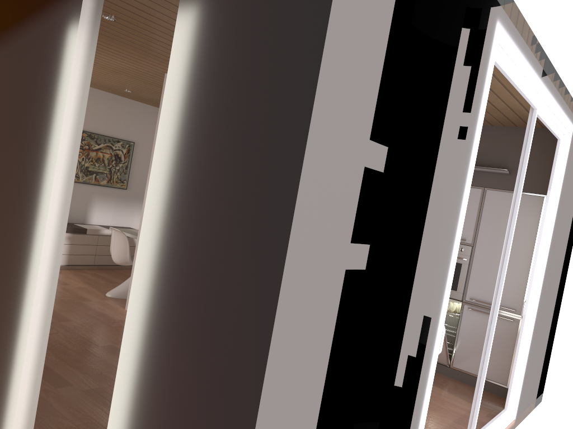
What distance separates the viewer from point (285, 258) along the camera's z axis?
1432 mm

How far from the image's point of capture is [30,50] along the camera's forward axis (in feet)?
8.43

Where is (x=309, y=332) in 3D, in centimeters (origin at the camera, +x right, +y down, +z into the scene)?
(7, 38, 159)

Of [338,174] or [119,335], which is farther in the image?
[119,335]

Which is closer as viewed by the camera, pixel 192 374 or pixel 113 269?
pixel 192 374

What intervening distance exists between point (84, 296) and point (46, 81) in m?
3.99

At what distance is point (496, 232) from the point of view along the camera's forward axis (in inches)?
201

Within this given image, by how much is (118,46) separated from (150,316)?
3657mm

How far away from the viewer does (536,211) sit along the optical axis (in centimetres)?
488

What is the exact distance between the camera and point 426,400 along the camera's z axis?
253cm

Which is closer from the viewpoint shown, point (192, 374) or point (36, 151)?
point (192, 374)

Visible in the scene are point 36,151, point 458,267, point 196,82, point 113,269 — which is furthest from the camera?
point 113,269

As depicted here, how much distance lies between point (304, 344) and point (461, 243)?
4.14 m

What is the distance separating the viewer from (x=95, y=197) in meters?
7.89

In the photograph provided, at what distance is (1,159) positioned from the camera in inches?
105

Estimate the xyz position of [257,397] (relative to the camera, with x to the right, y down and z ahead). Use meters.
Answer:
(-0.08, 0.54, 1.45)

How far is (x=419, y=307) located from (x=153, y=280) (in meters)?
1.20

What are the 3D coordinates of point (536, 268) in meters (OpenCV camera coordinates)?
(2.18, 0.47, 4.33)

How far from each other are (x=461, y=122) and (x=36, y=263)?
2098mm

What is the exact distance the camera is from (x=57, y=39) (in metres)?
2.40

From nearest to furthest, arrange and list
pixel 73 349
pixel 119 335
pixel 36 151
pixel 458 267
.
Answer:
pixel 36 151 → pixel 73 349 → pixel 119 335 → pixel 458 267

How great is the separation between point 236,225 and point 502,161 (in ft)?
14.2

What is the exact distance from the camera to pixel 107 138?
25.8 ft
